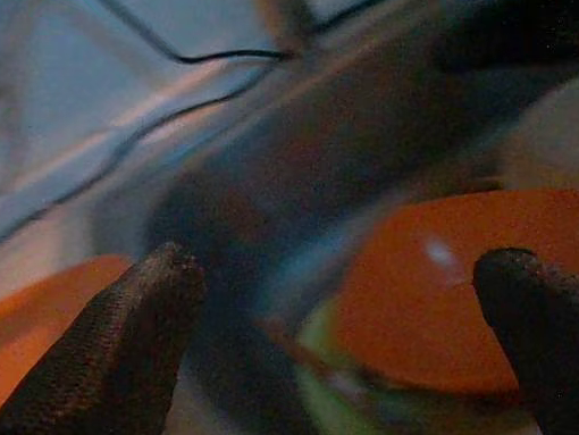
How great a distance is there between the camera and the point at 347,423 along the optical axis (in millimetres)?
315

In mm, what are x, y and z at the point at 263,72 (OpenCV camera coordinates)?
(-26, -151, 486)

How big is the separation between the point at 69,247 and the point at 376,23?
0.35m

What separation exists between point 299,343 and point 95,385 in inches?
13.46

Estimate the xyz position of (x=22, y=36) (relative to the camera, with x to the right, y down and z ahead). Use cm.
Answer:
(-22.3, -15.0, 39.5)

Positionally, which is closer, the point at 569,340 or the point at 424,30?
the point at 569,340

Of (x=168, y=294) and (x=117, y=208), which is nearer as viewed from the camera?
(x=168, y=294)

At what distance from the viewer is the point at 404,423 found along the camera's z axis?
0.30 m

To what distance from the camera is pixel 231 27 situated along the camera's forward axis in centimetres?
47.1

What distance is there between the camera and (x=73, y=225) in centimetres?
39.0

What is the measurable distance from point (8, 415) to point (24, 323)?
26.3cm

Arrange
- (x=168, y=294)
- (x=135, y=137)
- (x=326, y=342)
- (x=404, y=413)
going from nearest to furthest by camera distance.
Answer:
(x=168, y=294) → (x=404, y=413) → (x=326, y=342) → (x=135, y=137)

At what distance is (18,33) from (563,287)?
0.45 m

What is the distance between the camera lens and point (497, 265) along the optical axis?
0.315 feet

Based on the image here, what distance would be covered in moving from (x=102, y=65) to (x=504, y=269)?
0.43 metres

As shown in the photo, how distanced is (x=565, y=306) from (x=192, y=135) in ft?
1.31

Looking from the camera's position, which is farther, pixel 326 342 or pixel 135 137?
pixel 135 137

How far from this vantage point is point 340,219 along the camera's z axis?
1.527 feet

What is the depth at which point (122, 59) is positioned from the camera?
1.451 ft

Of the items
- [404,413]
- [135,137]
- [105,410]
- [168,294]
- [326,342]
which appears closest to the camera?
[105,410]

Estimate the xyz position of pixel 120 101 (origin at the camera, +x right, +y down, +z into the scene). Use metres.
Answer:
(-0.163, -0.112, 0.458)

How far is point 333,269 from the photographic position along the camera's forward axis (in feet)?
1.46

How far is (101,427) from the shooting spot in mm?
62
